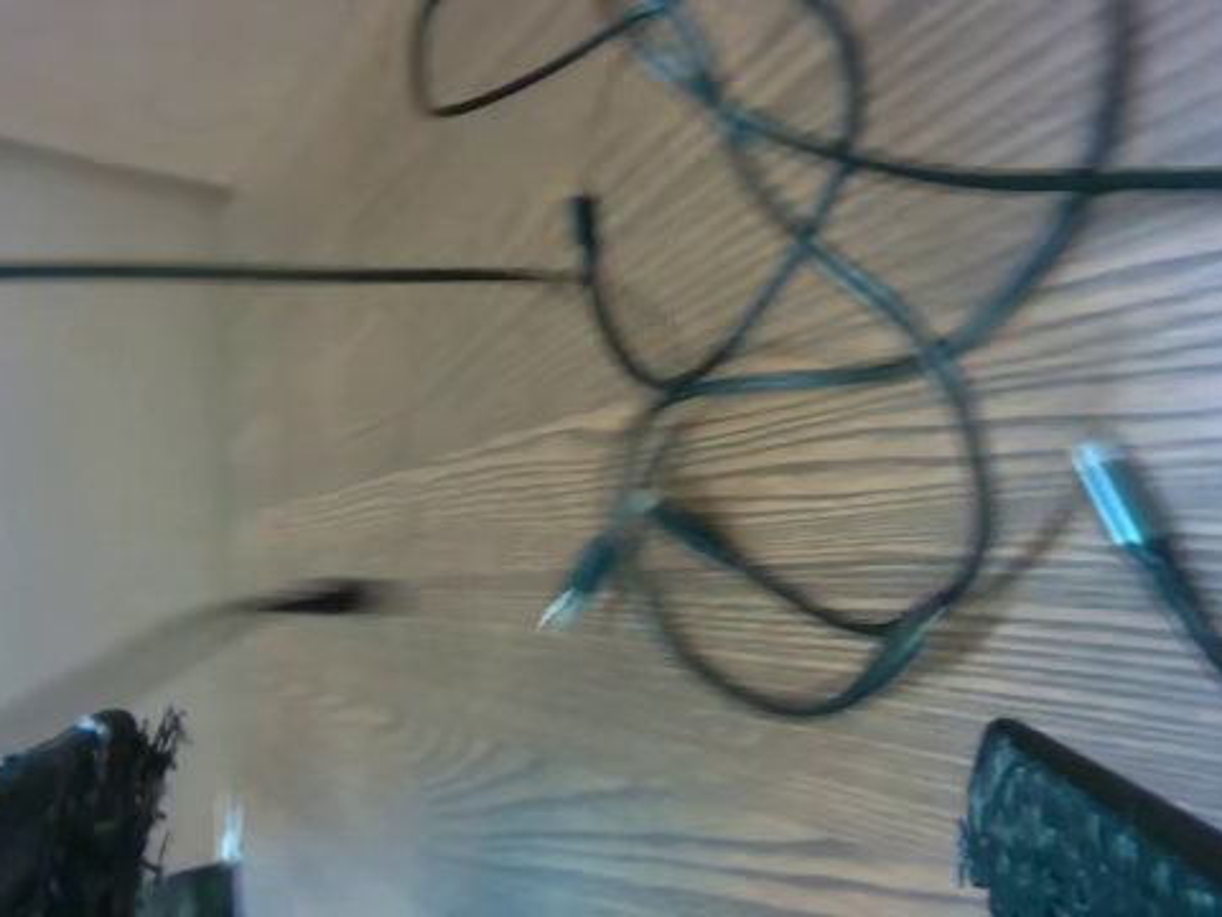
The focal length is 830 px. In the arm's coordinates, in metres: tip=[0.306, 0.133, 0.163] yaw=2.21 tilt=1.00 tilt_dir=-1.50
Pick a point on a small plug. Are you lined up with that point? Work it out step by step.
Small plug: at (596, 559)
Where the gripper would land if it went straight down: (1153, 619)
Gap right in the picture ≈ -0.224 m
Gap up in the picture ≈ -0.001 m
Picture right, in the arm's axes = (cos(yaw), sin(yaw)) = (cos(2.21), sin(2.21)) = (-0.597, 0.803)
Picture up, in the arm's axes = (-sin(yaw), cos(yaw)) = (-0.803, -0.597)
Move = gap right × picture right + gap up × picture up = -0.224 × (-0.597, 0.803) + (-0.001) × (-0.803, -0.597) = (0.135, -0.179) m
Target = tip + move = (0.306, 0.133) + (0.135, -0.179) = (0.441, -0.046) m
Length of the move = √(0.135² + (-0.179)²) = 0.224 m
Lined up (within 0.02 m)? 0.224 ≥ 0.02, so no
